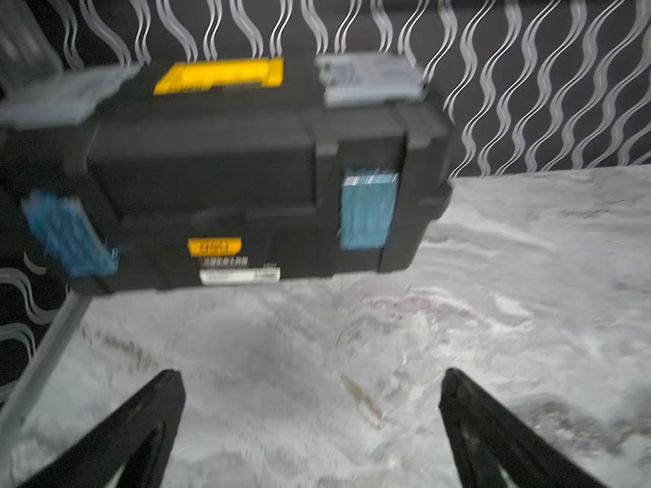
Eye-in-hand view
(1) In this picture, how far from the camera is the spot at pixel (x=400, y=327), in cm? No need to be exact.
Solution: 29
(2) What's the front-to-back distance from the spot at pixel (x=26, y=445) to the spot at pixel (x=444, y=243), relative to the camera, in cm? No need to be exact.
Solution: 14
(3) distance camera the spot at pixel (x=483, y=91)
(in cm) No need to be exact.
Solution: 38
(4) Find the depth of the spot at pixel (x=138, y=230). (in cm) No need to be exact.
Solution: 23
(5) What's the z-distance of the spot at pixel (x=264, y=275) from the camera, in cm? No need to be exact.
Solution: 30
